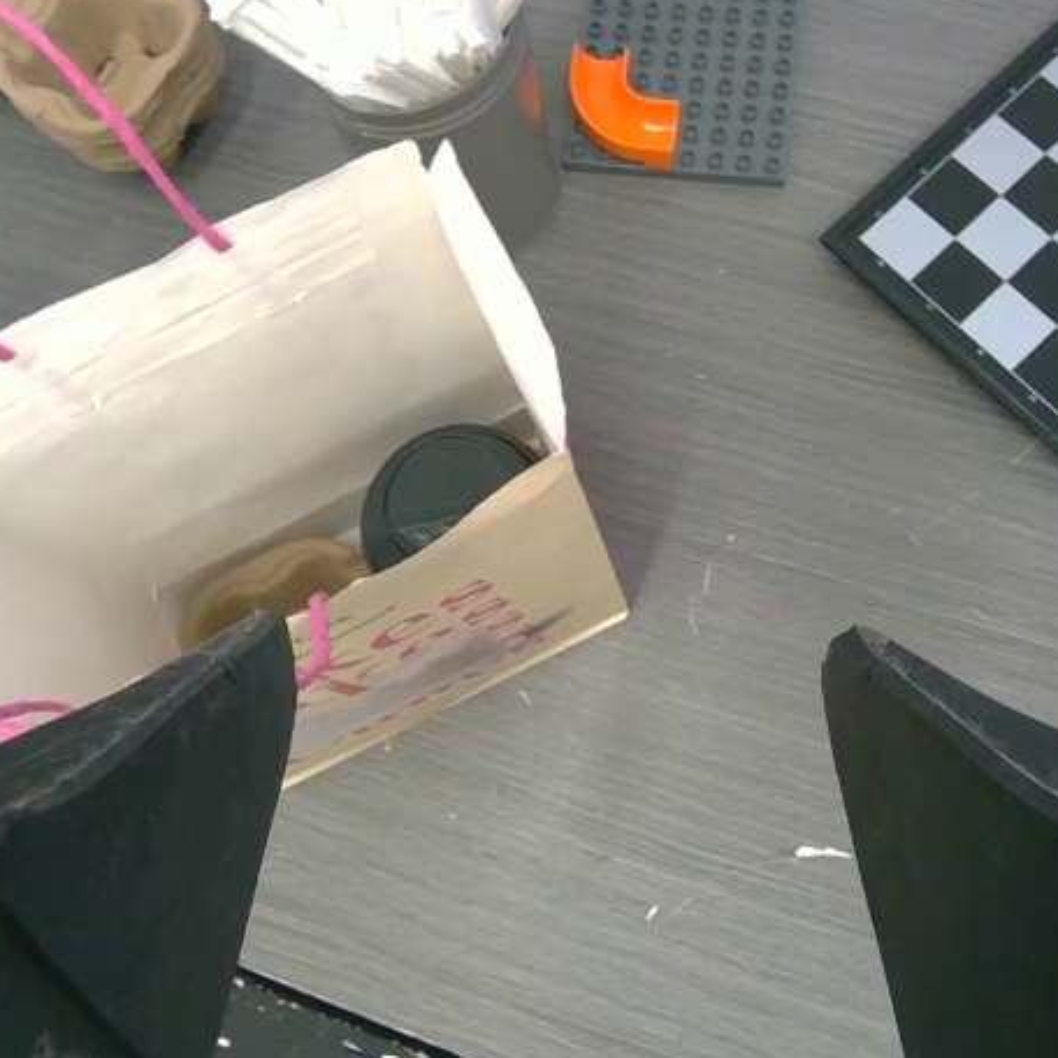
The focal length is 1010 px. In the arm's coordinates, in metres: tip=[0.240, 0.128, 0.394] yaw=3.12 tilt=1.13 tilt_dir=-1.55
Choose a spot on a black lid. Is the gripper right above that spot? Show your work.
Black lid: at (455, 462)
Spot straight below the gripper: (634, 740)
Gap right in the picture ≈ -0.074 m
Gap up in the picture ≈ 0.116 m
Picture right, in the arm's axes = (cos(yaw), sin(yaw)) = (cos(3.12), sin(3.12)) = (-1.000, 0.022)
Picture up, in the arm's axes = (-sin(yaw), cos(yaw)) = (-0.022, -1.000)
Move = gap right × picture right + gap up × picture up = -0.074 × (-1.000, 0.022) + 0.116 × (-0.022, -1.000) = (0.071, -0.118) m
New position = tip + move = (0.240, 0.128) + (0.071, -0.118) = (0.311, 0.010) m
Distance to move = √(0.071² + (-0.118)²) = 0.138 m
Lined up (within 0.02 m)? 0.138 ≥ 0.02, so no
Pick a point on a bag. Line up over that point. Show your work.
Bag: at (26, 506)
Spot straight below the gripper: (634, 740)
Gap right in the picture ≈ -0.220 m
Gap up in the picture ≈ 0.078 m
Picture right, in the arm's axes = (cos(yaw), sin(yaw)) = (cos(3.12), sin(3.12)) = (-1.000, 0.022)
Picture up, in the arm's axes = (-sin(yaw), cos(yaw)) = (-0.022, -1.000)
Move = gap right × picture right + gap up × picture up = -0.220 × (-1.000, 0.022) + 0.078 × (-0.022, -1.000) = (0.218, -0.083) m
New position = tip + move = (0.240, 0.128) + (0.218, -0.083) = (0.458, 0.045) m
Distance to move = √(0.218² + (-0.083)²) = 0.233 m
Lined up before the move (within 0.02 m)? 0.233 ≥ 0.02, so no
